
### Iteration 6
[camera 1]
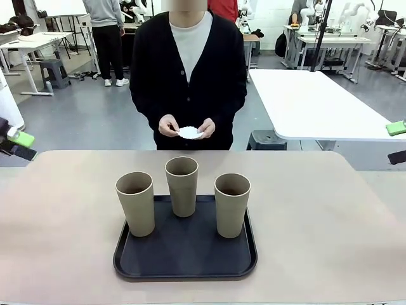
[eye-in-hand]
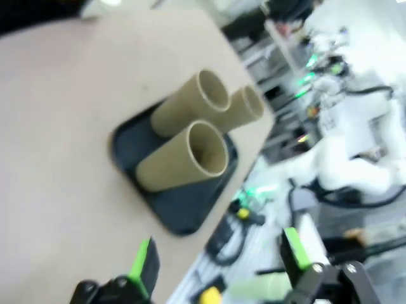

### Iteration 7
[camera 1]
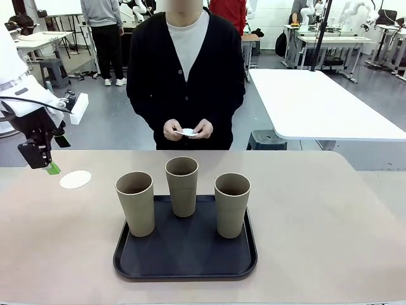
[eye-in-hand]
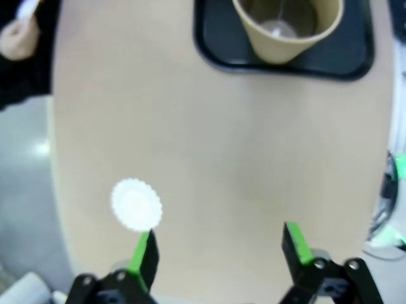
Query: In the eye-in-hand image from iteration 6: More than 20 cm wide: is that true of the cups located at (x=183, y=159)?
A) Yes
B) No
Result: B
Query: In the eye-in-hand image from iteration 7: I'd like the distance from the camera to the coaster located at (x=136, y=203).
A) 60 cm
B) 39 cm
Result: B
